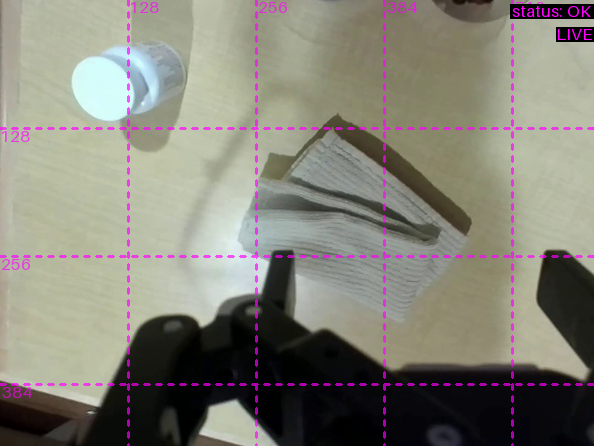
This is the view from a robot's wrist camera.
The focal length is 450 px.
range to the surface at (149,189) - 465 mm
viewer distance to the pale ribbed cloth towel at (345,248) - 442 mm
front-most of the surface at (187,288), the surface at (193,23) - the surface at (193,23)
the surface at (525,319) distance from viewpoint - 478 mm
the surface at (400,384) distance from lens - 80 mm
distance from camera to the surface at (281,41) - 390 mm
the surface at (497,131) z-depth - 398 mm
